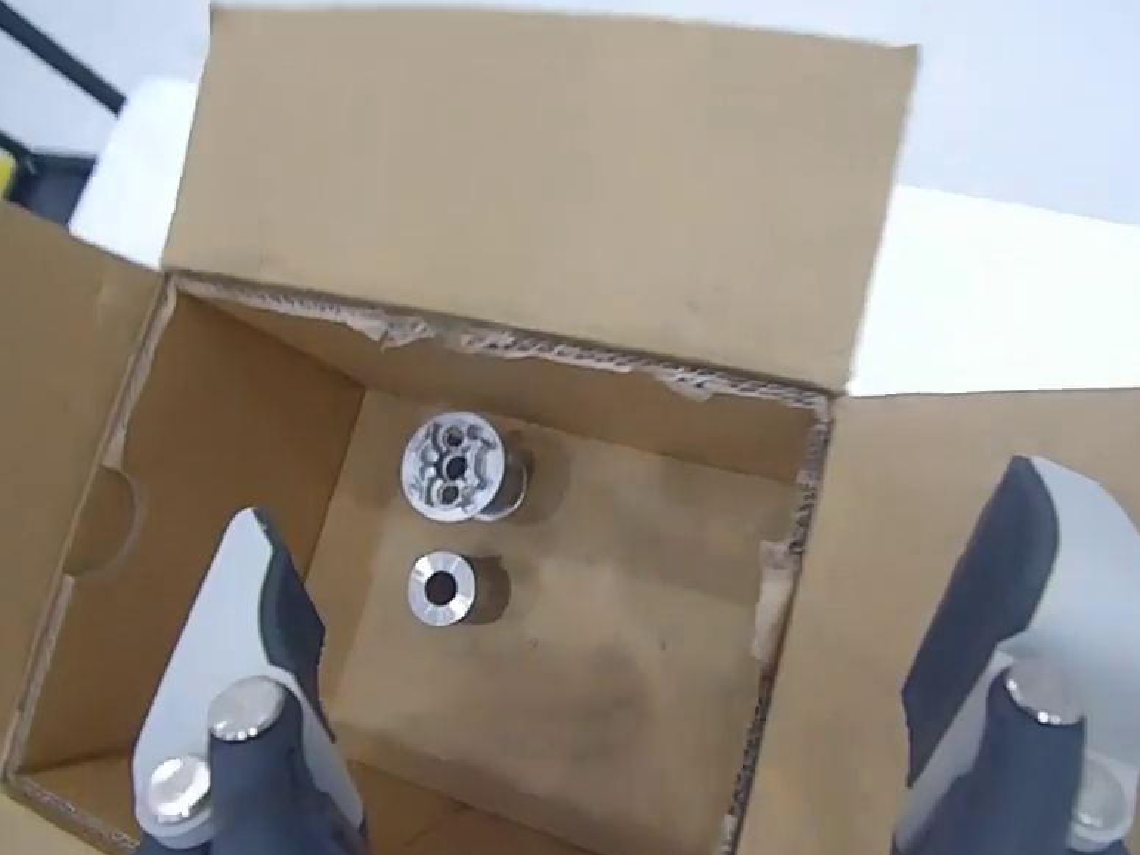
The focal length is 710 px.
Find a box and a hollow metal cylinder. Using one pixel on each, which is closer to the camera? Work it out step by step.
Box: pixel (615, 239), depth: about 26.0 cm
Hollow metal cylinder: pixel (464, 471), depth: about 38.0 cm
Depths: 26.0 < 38.0
Answer: box
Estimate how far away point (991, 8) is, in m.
1.179
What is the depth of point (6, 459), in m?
0.281
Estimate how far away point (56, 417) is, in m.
0.295
